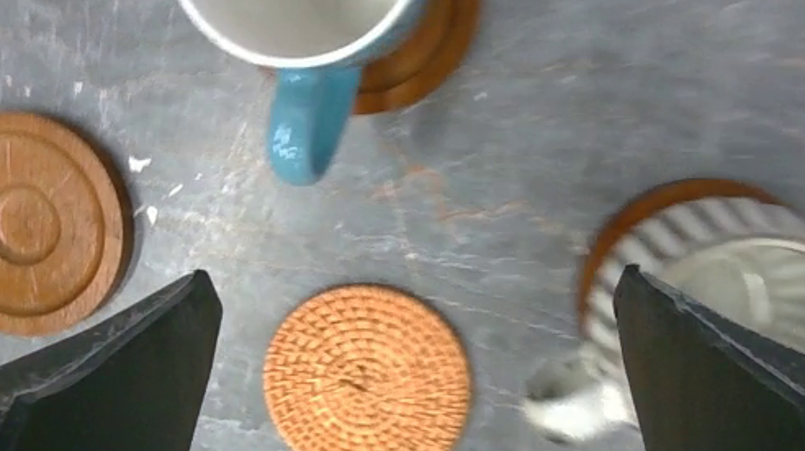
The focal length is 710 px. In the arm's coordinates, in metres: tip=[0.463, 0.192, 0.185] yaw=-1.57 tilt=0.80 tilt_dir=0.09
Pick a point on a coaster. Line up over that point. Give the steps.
Coaster: at (367, 370)
Where the gripper would land: (454, 208)
Offset right in the picture ≈ -0.039 m
Offset up in the picture ≈ -0.077 m
Picture right, in the arm's axes = (cos(yaw), sin(yaw)) = (cos(-1.57), sin(-1.57)) = (0.001, -1.000)
Picture up, in the arm's axes = (-sin(yaw), cos(yaw)) = (1.000, 0.001)
Move = offset right · picture right + offset up · picture up = -0.039 · (0.001, -1.000) + (-0.077) · (1.000, 0.001) = (-0.077, 0.039) m
Target = tip + move = (0.463, 0.192) + (-0.077, 0.039) = (0.386, 0.231) m
Distance to move = √((-0.077)² + 0.039²) = 0.086 m
Already lined up (within 0.02 m)? 0.086 ≥ 0.02, so no
